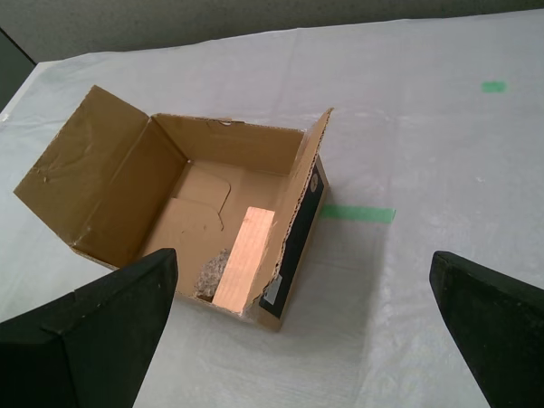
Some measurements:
1. Give me the difference in range between the spot at pixel column 14, row 80 and the spot at pixel column 256, row 56, the first being farther. A rough figure will do. Use a full sentence.
The extra depth of the spot at pixel column 14, row 80 over the spot at pixel column 256, row 56 is 122 centimetres.
2. What's the distance to the spot at pixel column 400, row 246 from the camera position? A rough figure will do. Use a full sentence.
The range from the camera to the spot at pixel column 400, row 246 is 40 centimetres.
3. What's the range from the camera to the spot at pixel column 281, row 194? A rough figure will do. Use a full sentence.
From the look of it, the spot at pixel column 281, row 194 is 47 centimetres from the camera.
4. When you look at this picture and think about how far things are from the camera, which would you say is nearer, the spot at pixel column 140, row 173 or the spot at pixel column 118, row 65? Use a full sentence.
Of the spot at pixel column 140, row 173 and the spot at pixel column 118, row 65, nearest the camera position is the spot at pixel column 140, row 173.
5. The spot at pixel column 470, row 183 is how far from the camera? A rough figure will do. Use a full sentence.
Along the camera's viewing axis, the spot at pixel column 470, row 183 is 42 centimetres out.
6. Next, the distance between the spot at pixel column 118, row 65 and the spot at pixel column 400, row 246. A rough figure will do. Use a full sentence.
The spot at pixel column 118, row 65 and the spot at pixel column 400, row 246 sit about 69 centimetres from each other.
